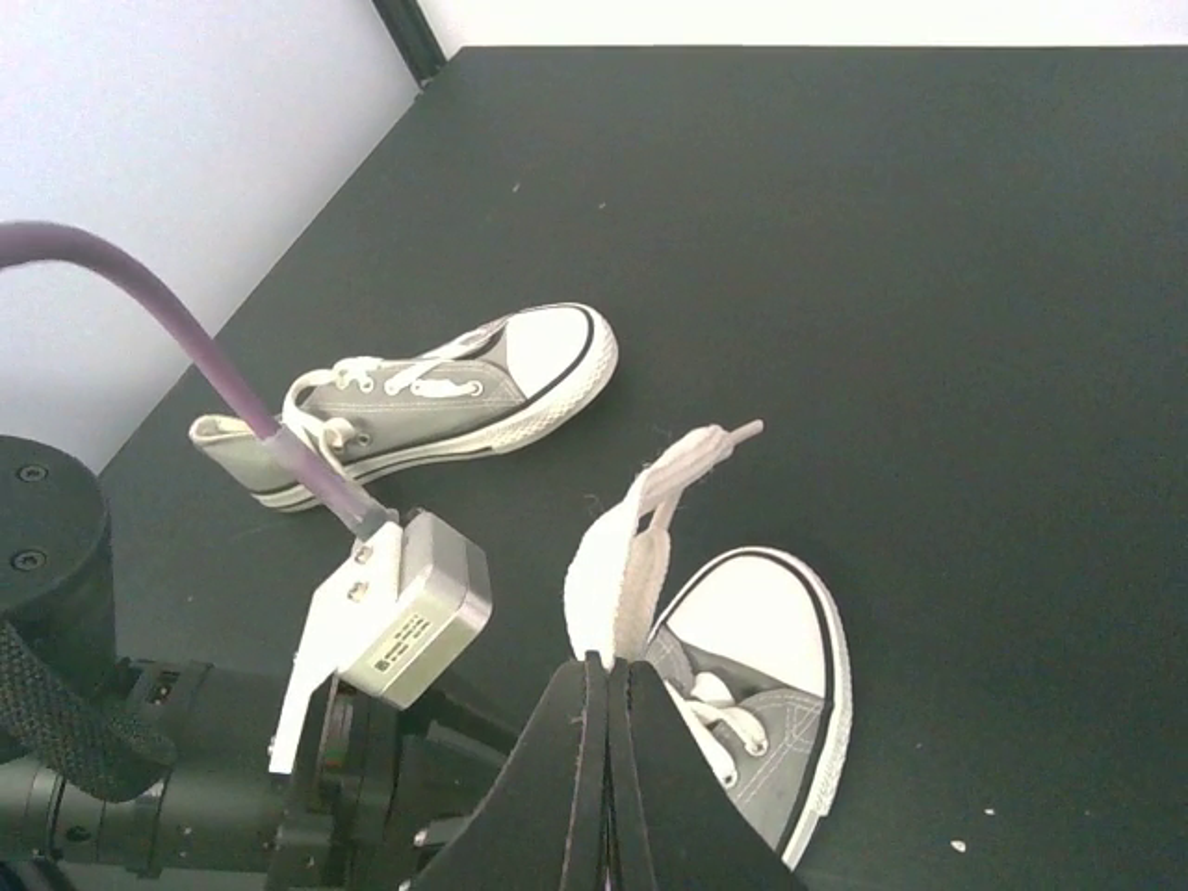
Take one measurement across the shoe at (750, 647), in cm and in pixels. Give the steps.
Real span ≈ 10.0 cm
Endpoints: (703, 569), (836, 790)
Span in pixels = √((836 − 703)² + (790 − 569)²) = 258 px
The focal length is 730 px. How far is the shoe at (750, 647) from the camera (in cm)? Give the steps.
Depth = focal length × real span / span in pixels = 730 × 10.0 / 258 = 28.3 cm
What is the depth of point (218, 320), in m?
0.636
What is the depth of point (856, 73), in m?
0.512
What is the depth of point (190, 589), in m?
0.463
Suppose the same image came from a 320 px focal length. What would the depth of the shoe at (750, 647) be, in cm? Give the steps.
Depth = focal length × real span / span in pixels = 320 × 10.0 / 258 = 12.4 cm
